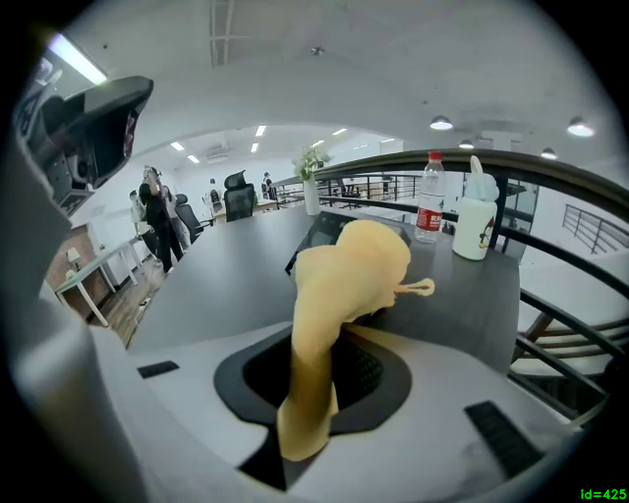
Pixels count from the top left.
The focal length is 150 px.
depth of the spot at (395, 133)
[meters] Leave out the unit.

3.2

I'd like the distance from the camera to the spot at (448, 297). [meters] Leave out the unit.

0.2

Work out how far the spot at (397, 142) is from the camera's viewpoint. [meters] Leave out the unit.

4.1

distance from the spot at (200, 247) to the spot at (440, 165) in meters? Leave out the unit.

0.9

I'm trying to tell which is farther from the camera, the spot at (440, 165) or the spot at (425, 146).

spot at (425, 146)

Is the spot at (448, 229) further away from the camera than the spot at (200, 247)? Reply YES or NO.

YES.

